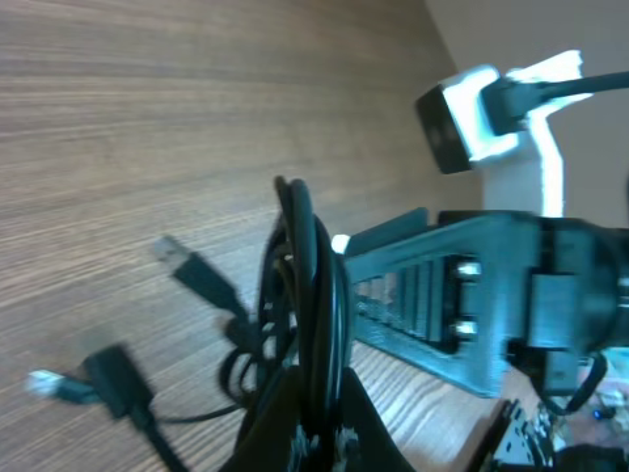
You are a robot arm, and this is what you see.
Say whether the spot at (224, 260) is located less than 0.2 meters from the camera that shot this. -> no
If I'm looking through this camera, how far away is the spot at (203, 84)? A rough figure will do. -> Maybe 41 centimeters.
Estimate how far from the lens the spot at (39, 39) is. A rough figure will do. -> The spot at (39, 39) sits about 32 centimeters away.
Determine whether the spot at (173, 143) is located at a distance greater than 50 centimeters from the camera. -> no
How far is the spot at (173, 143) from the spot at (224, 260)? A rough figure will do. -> Just about 11 centimeters.
